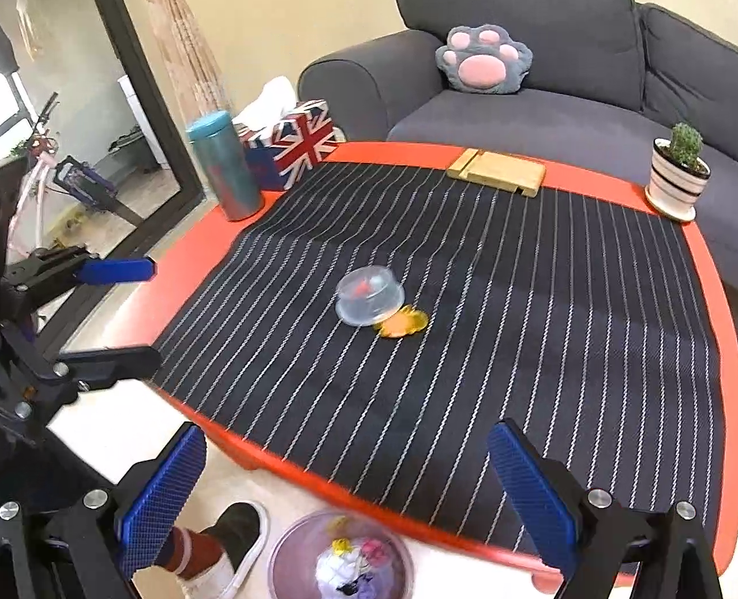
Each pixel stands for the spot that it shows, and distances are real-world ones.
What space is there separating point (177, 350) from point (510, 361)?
0.32m

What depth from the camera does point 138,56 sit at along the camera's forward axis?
1.02m

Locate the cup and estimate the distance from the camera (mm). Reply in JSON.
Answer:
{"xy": [370, 295], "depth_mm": 289}

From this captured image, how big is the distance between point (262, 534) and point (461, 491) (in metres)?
0.58

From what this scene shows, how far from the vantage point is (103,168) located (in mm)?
2138

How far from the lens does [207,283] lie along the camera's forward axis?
0.40 m

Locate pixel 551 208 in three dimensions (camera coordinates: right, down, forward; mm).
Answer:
(227, -115, 392)

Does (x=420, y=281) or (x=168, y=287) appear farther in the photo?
(x=168, y=287)

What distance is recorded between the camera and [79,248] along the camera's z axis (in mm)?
194

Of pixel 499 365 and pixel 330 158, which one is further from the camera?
pixel 330 158

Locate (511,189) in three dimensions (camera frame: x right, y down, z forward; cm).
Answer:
(18.6, -14.5, 42.1)

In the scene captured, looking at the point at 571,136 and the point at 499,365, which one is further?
the point at 571,136

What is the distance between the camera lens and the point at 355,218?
428 mm

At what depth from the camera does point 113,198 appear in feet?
4.52

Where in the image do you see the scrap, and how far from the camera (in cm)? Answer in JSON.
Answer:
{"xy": [403, 323], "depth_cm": 29.4}

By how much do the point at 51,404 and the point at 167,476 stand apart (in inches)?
3.15

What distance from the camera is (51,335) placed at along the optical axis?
3.534 feet

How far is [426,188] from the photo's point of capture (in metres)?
0.46

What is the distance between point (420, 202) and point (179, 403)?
356 millimetres
